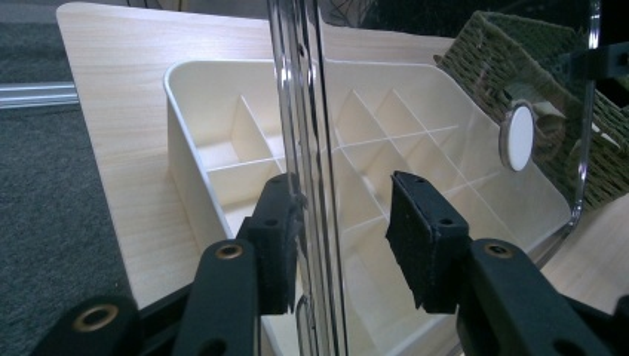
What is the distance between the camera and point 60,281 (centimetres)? About 70.2 centimetres from the camera.
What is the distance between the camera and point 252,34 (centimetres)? About 38.9 centimetres from the camera.
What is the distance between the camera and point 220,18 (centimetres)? About 38.4 centimetres from the camera.
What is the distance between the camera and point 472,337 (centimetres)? About 6.4 centimetres from the camera.
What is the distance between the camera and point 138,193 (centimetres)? About 21.8 centimetres from the camera.
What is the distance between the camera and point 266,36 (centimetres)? About 39.9 centimetres from the camera.
